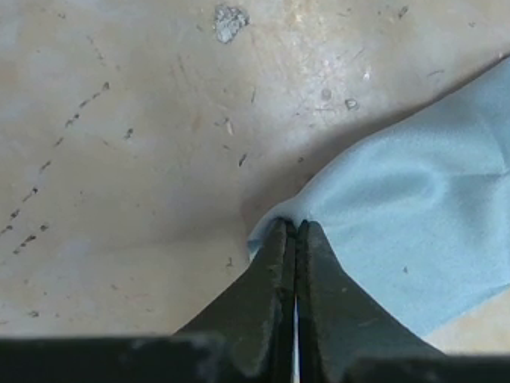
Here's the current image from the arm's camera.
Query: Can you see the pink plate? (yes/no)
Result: No
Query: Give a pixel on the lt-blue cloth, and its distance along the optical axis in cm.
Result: column 500, row 191, 17.1 cm
